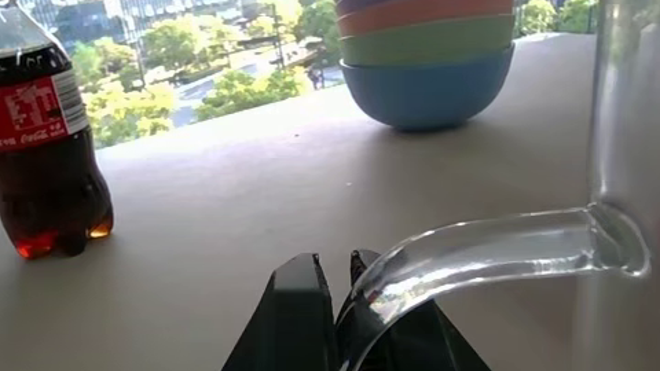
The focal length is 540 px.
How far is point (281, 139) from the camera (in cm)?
45.7
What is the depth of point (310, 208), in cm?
31.5
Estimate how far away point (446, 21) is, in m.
0.36
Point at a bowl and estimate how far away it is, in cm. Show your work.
Pixel: (444, 41)
Edges: (341, 54), (511, 33)
Span in pixels = √((511 - 341)² + (54 - 33)²) = 171 px
Real span ≈ 12.3 cm
Depth = focal length × real span / span in pixels = 540 × 12.3 / 171 = 38.8 cm
